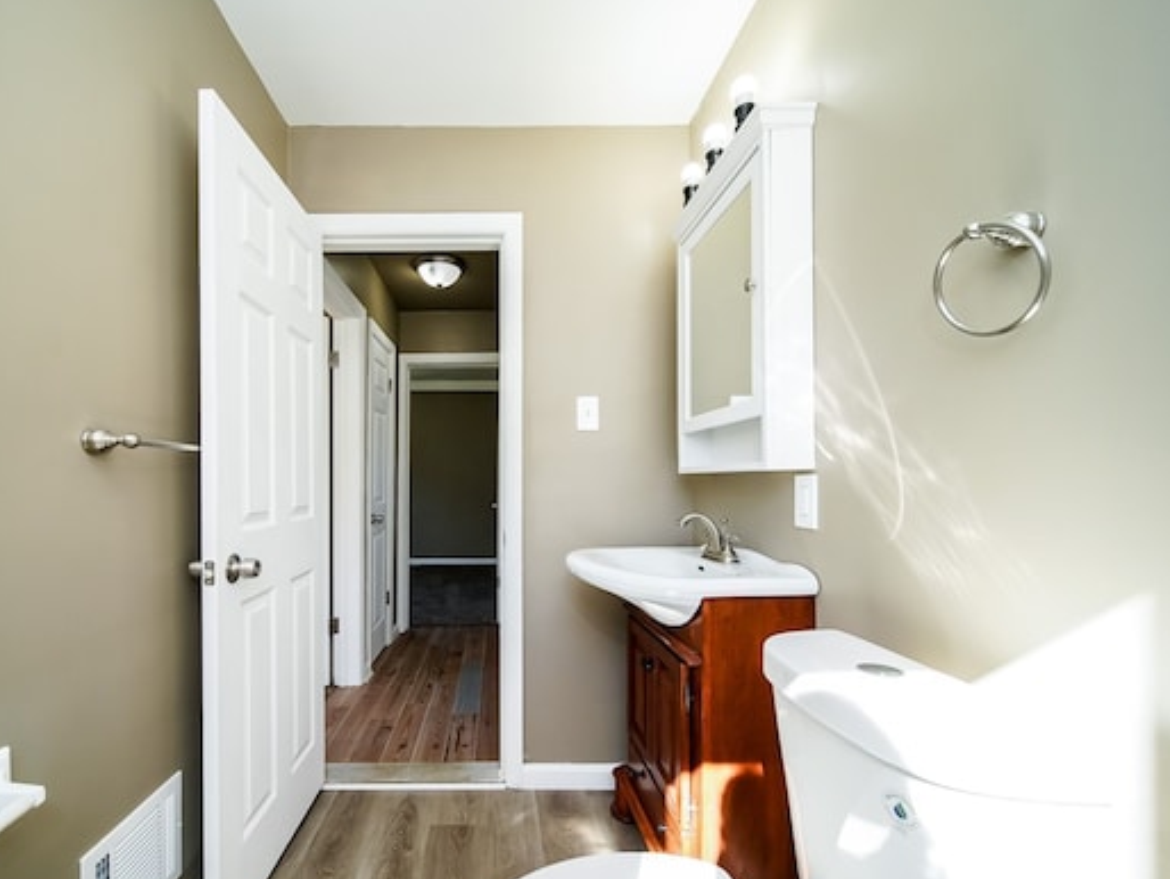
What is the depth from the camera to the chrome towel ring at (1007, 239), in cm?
72.3
